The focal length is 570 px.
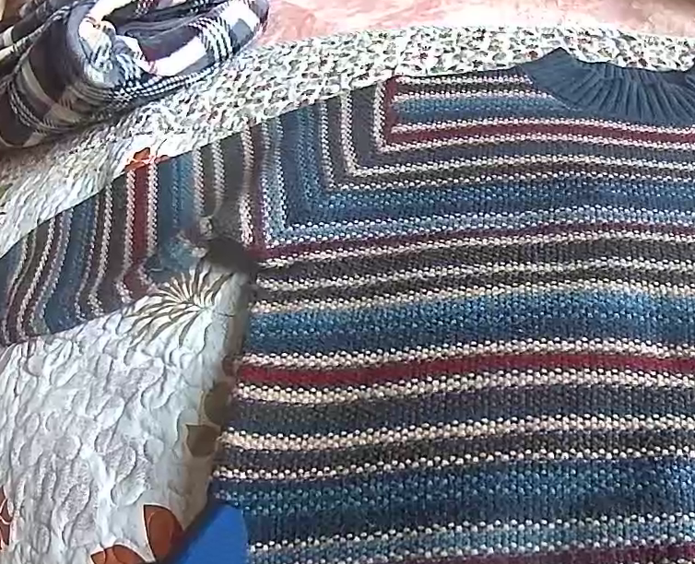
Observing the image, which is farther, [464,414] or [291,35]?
[291,35]

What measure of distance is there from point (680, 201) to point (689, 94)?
132 millimetres

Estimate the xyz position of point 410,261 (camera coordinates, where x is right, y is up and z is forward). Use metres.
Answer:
(0.038, 0.013, 0.343)

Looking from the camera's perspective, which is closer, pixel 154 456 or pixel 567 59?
pixel 154 456

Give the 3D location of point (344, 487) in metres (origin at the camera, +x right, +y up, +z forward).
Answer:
(-0.004, -0.100, 0.266)

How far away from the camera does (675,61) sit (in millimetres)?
433

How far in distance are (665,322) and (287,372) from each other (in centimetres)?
21.2

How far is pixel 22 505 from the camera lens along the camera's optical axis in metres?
0.33

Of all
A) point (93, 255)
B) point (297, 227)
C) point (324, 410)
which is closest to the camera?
point (324, 410)

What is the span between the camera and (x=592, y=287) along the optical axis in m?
0.29

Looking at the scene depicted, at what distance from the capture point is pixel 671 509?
209mm

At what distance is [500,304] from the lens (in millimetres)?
304

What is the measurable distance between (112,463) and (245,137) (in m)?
0.28

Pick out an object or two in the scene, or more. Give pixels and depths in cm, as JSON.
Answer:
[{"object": "floral quilt", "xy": [45, 427], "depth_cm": 36.4}]

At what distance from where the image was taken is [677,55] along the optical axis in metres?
0.44

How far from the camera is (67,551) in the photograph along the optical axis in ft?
0.98

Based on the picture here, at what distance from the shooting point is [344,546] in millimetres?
248

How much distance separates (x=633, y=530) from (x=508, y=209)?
0.702ft
